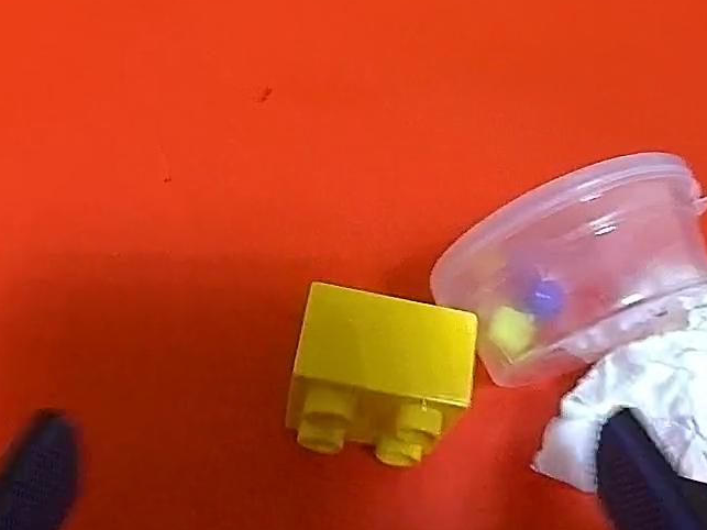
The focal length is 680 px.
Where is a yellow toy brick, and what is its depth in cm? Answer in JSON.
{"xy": [382, 370], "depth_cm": 11.5}
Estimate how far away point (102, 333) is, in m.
0.145
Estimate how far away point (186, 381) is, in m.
0.141
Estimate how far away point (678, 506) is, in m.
0.081
